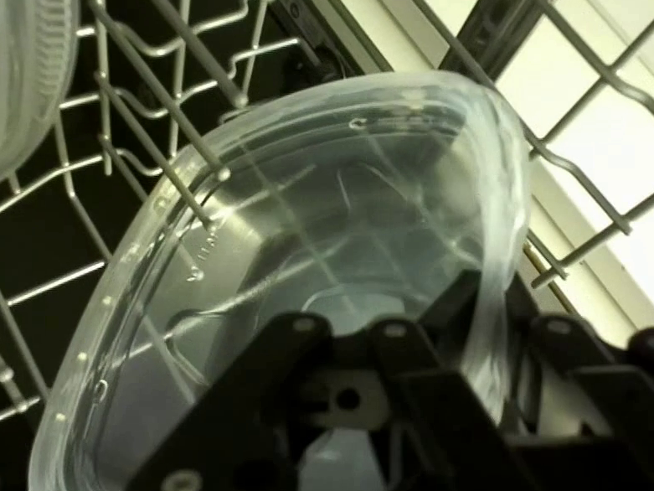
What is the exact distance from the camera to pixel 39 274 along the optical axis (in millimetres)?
322

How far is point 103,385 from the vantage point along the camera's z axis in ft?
0.65

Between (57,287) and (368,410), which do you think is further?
(57,287)

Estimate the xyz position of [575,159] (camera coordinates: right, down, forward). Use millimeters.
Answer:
(151, -52, 364)

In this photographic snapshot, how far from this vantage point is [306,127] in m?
0.21

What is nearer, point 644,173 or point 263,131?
point 263,131

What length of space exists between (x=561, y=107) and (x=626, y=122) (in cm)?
4.9

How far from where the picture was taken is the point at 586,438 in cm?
9.5

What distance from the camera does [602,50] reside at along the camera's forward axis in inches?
16.75

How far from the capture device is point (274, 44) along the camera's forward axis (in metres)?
0.33

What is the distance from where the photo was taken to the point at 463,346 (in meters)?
0.12

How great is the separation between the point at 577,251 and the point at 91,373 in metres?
0.19

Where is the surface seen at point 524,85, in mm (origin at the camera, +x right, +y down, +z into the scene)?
(126, -102, 383)

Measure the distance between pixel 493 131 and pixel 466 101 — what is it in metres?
0.02

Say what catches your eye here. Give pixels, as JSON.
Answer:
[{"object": "clear plastic container", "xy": [299, 208]}]

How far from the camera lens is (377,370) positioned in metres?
0.11

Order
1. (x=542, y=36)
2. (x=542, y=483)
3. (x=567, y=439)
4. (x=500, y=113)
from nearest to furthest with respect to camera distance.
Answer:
(x=542, y=483) < (x=567, y=439) < (x=500, y=113) < (x=542, y=36)

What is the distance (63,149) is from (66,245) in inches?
1.98
